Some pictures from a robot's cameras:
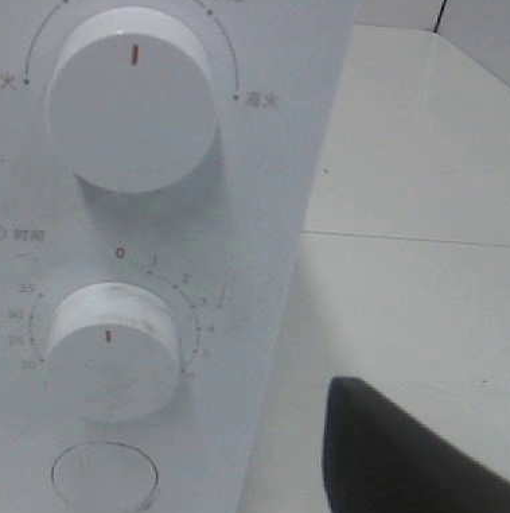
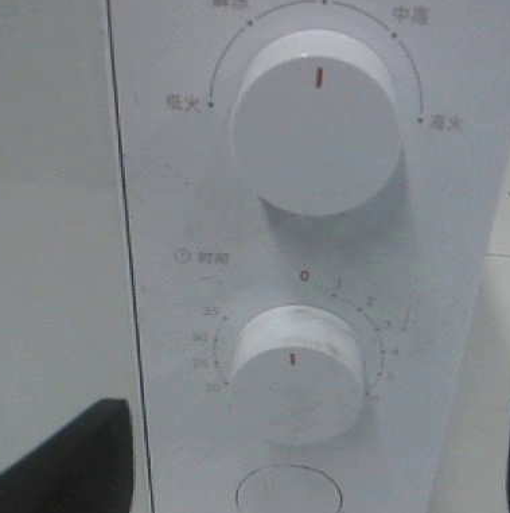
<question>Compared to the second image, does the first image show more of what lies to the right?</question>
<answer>yes</answer>
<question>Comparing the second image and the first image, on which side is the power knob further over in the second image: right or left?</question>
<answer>right</answer>
